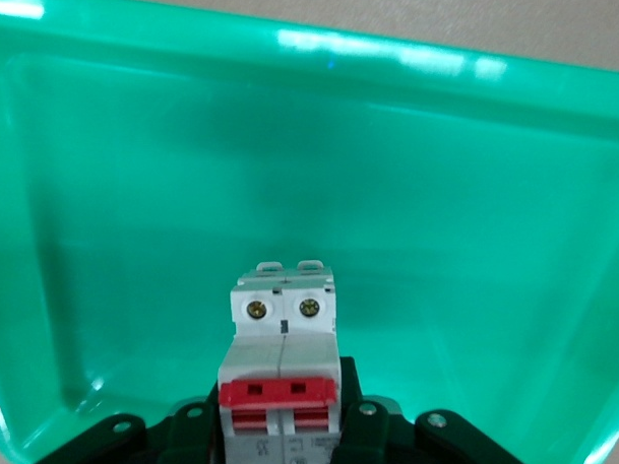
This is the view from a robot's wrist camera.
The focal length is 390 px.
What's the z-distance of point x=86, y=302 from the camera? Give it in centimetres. 21.7cm
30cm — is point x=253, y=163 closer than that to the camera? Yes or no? Yes
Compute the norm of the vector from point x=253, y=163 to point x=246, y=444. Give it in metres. 0.113m
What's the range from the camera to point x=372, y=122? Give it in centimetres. 16.7cm
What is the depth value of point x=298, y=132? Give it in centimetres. 17.1cm
